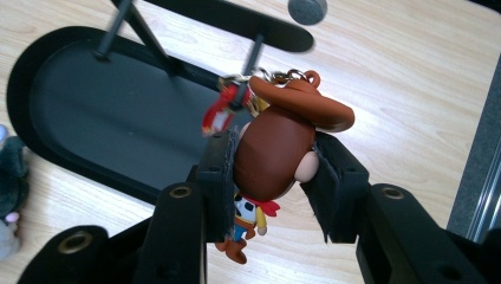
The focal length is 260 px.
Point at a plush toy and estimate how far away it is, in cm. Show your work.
Location: (13, 165)
Edges: (14, 136), (14, 252)
Size in the image = 252 - 136 = 116 px
Real size: about 12.4 cm
Distance from the camera = focal length * real size / size in the image = 260 * 12.4 / 116 = 27.8 cm
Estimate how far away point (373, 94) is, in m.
0.317
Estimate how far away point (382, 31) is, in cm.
32.4
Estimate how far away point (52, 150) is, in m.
0.293
